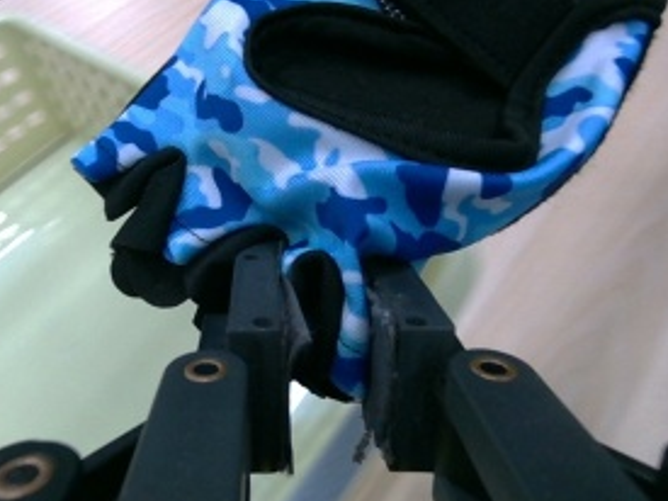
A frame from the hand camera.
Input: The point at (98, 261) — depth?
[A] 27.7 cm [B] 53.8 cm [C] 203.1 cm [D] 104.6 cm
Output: A
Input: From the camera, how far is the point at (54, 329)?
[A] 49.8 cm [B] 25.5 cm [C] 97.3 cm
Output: B
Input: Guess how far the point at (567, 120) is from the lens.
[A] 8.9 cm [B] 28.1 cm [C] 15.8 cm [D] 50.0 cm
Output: A
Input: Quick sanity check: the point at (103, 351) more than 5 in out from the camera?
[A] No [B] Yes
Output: B
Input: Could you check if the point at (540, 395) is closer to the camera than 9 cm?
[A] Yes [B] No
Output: A
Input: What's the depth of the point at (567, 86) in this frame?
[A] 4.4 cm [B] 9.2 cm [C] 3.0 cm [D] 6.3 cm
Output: B
